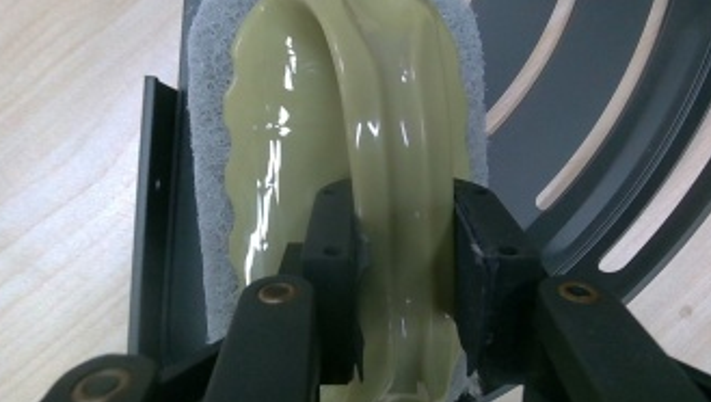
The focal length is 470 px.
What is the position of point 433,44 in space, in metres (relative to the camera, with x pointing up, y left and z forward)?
(0.034, -0.017, 0.101)

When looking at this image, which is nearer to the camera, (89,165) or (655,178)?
(89,165)

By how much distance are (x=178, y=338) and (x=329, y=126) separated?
0.381ft

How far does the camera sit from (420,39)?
97mm

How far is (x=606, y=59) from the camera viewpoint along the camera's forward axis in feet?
0.630

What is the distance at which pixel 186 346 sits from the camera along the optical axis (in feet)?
0.594

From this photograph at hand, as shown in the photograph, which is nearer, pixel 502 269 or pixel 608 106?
pixel 502 269

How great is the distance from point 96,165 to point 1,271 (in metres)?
0.052

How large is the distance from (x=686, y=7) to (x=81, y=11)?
0.783ft

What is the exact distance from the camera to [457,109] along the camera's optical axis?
118 mm

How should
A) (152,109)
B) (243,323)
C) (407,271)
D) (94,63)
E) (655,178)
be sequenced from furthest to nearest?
(655,178) → (94,63) → (152,109) → (407,271) → (243,323)

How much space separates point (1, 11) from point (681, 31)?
263mm

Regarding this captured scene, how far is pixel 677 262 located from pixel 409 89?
185 mm

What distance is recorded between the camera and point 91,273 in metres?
0.175

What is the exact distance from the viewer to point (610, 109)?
19.5cm

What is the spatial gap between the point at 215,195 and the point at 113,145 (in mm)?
72

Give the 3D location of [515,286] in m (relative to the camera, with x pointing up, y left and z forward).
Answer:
(-0.014, -0.026, 0.077)

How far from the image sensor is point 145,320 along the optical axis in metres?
0.155

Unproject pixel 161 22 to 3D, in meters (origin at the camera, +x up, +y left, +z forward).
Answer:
(0.064, 0.070, 0.167)

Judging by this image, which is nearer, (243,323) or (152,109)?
(243,323)

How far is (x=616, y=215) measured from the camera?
199 mm

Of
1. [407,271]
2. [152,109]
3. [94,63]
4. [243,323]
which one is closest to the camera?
[243,323]

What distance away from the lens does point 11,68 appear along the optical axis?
0.162 meters
